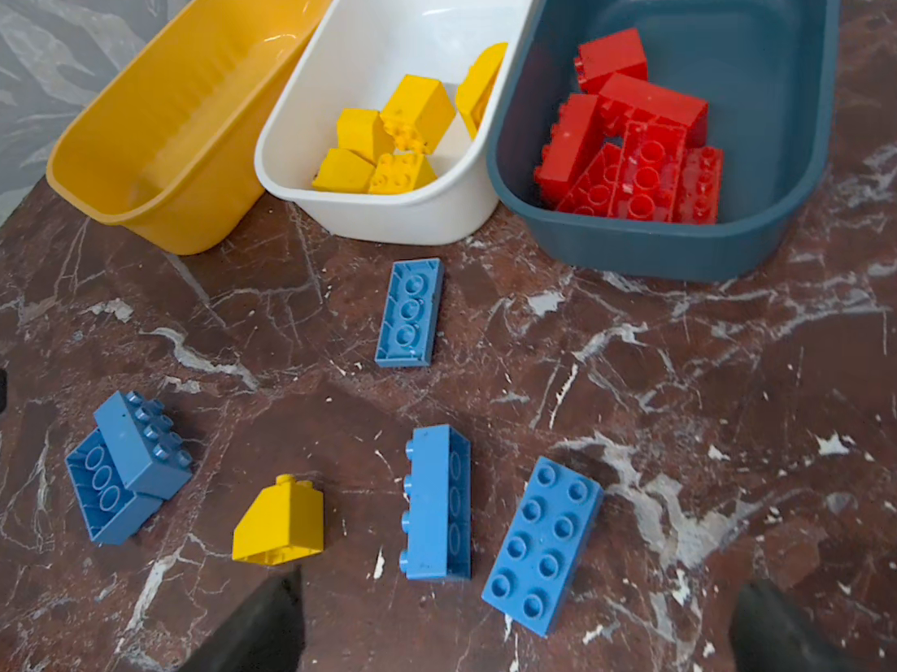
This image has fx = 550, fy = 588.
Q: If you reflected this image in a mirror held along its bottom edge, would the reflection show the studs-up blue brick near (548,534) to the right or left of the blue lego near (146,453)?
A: right
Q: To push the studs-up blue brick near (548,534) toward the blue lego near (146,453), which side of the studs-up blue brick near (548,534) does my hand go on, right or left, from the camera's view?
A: right
